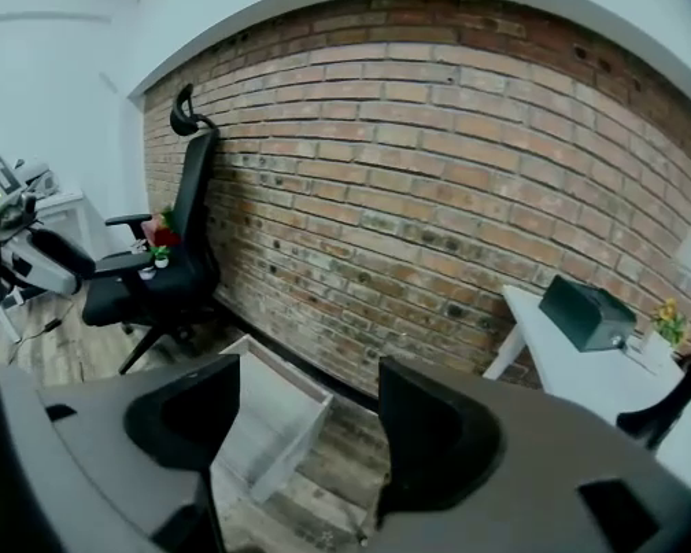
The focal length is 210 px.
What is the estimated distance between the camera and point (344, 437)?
766 millimetres

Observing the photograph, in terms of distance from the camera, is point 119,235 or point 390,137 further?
point 119,235

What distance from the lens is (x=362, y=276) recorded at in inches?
26.08

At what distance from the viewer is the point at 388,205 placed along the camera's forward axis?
1.790ft

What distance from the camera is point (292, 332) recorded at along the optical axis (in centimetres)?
92.2

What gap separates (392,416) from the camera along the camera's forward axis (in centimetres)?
8.1

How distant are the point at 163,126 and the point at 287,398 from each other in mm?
1624

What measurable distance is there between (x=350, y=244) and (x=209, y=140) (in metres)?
0.556

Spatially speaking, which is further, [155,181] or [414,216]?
[155,181]

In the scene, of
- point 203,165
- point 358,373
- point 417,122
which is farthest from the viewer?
point 358,373

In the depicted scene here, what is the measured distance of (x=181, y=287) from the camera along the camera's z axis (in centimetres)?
65.4

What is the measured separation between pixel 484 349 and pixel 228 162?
3.794 feet

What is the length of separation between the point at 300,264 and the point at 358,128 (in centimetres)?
48.6

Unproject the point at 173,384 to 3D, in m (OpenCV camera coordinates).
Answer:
(-0.048, 0.033, 0.045)

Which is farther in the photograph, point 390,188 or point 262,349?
point 262,349

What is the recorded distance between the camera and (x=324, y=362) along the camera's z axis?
913 mm

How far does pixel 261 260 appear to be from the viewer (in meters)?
0.827

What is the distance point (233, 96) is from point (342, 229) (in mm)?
705

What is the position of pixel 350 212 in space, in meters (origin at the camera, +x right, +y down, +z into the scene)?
(0.017, -0.189, 0.596)

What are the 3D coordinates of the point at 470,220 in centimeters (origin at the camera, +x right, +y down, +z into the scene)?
(31.6, -13.2, 48.0)

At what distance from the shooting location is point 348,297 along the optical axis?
0.715m

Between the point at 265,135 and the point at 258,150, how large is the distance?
0.206 ft

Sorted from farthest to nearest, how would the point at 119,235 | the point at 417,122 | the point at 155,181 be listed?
the point at 119,235 → the point at 155,181 → the point at 417,122
